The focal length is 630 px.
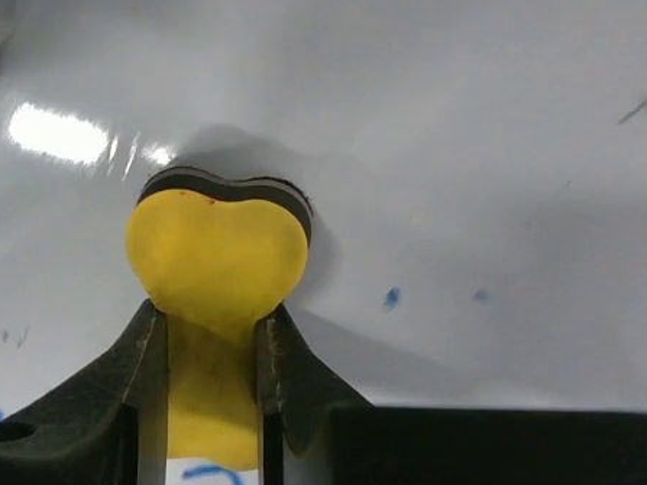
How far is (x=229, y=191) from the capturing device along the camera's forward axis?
0.129m

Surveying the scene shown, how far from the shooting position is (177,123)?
0.139 m

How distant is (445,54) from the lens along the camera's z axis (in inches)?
5.07

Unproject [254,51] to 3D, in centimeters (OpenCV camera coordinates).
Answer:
(-1.5, -4.0, 13.2)

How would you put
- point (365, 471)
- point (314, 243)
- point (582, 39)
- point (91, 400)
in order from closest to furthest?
point (365, 471)
point (91, 400)
point (582, 39)
point (314, 243)

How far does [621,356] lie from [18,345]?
153 millimetres

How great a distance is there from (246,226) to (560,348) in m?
0.079

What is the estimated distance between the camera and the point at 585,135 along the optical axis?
13.2 centimetres

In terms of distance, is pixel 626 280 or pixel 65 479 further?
pixel 626 280

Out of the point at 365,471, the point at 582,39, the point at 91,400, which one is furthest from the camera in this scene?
the point at 582,39

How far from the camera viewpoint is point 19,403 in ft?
0.573

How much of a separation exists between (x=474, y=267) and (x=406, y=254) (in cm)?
1.5

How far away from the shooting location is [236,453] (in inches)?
5.76

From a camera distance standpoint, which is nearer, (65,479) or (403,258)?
(65,479)

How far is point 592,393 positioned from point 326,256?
69 millimetres

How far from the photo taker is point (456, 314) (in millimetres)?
149

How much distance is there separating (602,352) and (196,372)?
0.300 ft

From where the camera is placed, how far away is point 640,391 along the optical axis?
0.152 meters

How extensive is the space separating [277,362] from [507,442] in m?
0.070

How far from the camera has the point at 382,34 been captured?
12.8 centimetres

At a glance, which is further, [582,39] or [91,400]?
[582,39]

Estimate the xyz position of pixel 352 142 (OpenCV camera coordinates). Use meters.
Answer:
(0.006, -0.022, 0.137)

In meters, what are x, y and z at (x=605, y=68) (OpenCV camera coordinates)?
(0.054, -0.033, 0.127)
